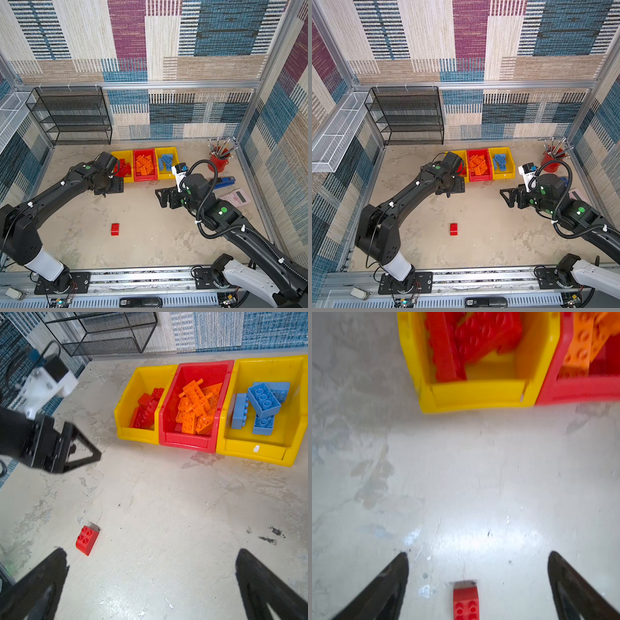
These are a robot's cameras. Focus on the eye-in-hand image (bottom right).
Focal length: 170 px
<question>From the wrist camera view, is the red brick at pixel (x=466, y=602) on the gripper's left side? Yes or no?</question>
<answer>yes</answer>
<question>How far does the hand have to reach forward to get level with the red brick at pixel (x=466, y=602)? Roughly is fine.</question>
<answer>Something like 2 in.</answer>
